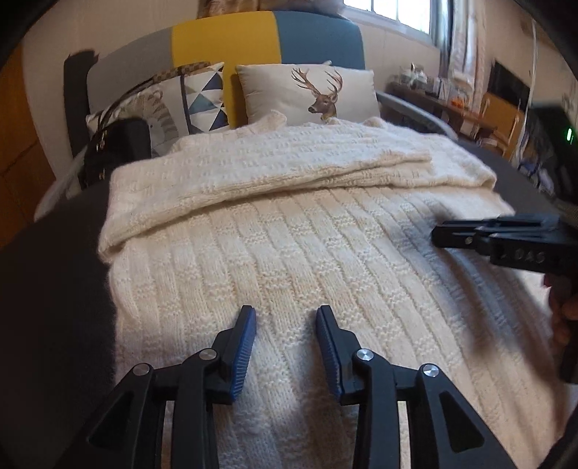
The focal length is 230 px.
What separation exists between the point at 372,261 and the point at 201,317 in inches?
4.54

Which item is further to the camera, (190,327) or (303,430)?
(190,327)

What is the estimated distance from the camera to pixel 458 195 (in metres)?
0.21

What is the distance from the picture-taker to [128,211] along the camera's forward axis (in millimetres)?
164

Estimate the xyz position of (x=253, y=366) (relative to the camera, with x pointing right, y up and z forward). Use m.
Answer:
(-0.018, -0.066, 0.099)

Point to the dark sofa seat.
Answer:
[52,290]

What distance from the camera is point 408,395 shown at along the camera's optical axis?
6.0cm

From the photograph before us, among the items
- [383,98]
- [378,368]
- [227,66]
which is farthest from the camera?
[383,98]

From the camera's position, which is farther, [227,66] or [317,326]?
[227,66]

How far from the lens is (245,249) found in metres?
0.15

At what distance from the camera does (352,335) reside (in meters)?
0.09

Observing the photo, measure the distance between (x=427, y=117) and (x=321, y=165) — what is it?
66.0 centimetres

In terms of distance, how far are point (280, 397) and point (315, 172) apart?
0.17m

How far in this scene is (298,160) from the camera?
7.85 inches

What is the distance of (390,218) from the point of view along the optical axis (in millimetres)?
176

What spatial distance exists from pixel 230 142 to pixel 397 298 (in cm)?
22.9

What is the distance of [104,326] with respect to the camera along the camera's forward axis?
0.403 feet

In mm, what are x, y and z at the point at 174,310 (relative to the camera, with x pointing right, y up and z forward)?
(-70, -46, 120)

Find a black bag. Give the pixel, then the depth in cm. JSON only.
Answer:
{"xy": [118, 150], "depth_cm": 46.0}
